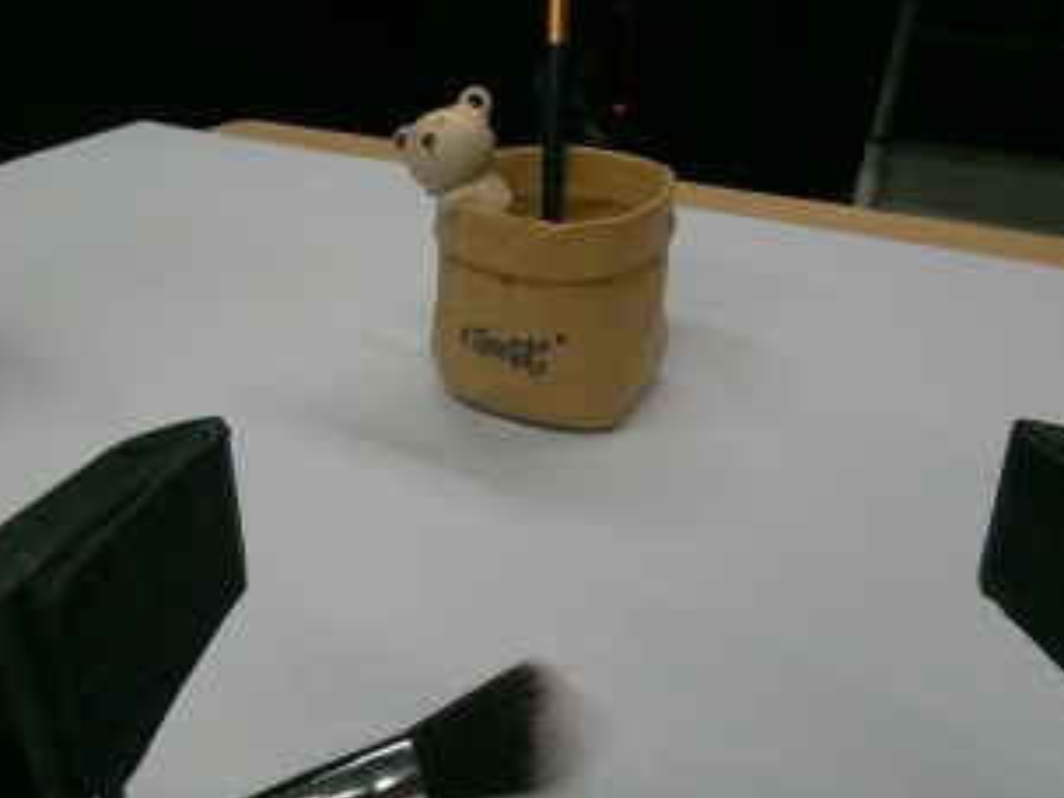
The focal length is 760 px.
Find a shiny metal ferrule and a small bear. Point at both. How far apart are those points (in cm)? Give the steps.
Shiny metal ferrule: at (355, 792), depth ~ 15.2 cm
Small bear: at (446, 141), depth ~ 22.1 cm
Gap in the image plane ~ 15.5 cm
Depth gap = 22.1 - 15.2 = 6.9 cm
Total distance = sqrt(gap in the image plane**2 + depth gap**2) = sqrt(15.5**2 + 6.9**2) = 17.0 cm
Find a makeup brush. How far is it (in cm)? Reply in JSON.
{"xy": [484, 750], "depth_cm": 15.4}
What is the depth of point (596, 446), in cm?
25.7
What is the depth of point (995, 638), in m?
0.187
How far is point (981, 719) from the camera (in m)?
0.169
